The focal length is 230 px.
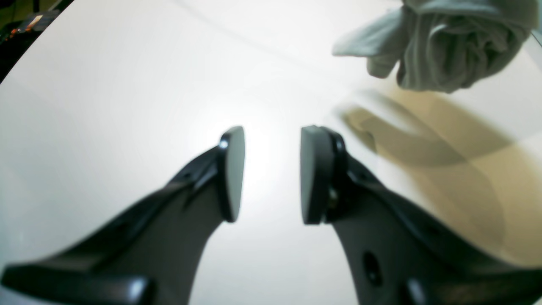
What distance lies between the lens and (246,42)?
0.420 m

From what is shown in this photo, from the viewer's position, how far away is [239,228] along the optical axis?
0.233m

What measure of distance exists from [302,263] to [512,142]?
33.4 cm

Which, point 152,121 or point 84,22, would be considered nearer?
point 152,121

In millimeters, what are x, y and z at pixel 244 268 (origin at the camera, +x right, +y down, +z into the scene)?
(-29, 105, 213)

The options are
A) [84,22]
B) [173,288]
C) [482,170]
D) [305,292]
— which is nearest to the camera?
[173,288]

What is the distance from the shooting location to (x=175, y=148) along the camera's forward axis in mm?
289

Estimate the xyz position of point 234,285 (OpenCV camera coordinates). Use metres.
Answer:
(-0.037, 0.117, 0.205)

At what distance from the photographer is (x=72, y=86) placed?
343 millimetres

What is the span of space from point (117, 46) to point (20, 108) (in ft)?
0.568

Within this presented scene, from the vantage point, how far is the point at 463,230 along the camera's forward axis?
0.776ft

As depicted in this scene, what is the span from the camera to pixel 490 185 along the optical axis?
26.8 cm

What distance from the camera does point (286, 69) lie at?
0.379 meters

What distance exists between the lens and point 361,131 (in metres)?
0.308

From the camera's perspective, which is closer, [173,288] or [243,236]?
[173,288]

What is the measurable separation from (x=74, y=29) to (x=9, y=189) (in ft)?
1.103

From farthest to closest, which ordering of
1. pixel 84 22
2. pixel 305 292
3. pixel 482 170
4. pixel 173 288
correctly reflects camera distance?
1. pixel 84 22
2. pixel 482 170
3. pixel 305 292
4. pixel 173 288

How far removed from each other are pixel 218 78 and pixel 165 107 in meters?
0.093

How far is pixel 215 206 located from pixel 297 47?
39.1 centimetres

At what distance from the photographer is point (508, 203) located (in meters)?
0.257

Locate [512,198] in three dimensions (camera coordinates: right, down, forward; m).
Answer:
(0.274, 0.051, 0.261)

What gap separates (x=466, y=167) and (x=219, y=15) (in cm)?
50.7

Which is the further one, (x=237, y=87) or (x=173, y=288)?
(x=237, y=87)
